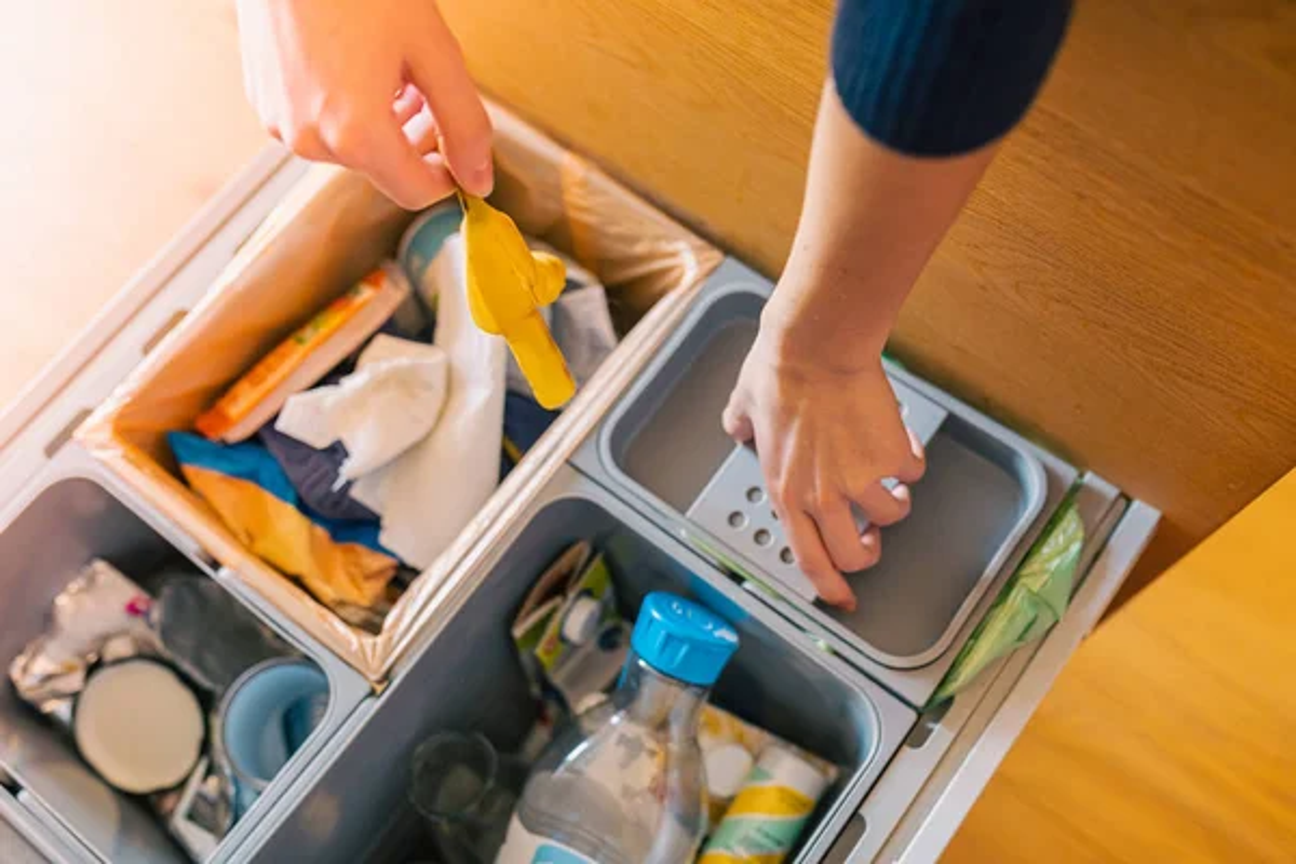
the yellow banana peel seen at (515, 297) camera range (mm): 847
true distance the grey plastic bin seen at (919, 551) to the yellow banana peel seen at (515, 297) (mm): 258
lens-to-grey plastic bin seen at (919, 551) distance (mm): 929
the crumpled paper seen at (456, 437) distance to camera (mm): 957
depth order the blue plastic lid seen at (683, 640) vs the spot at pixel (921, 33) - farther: blue plastic lid seen at (683, 640)
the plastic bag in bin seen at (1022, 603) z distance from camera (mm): 859
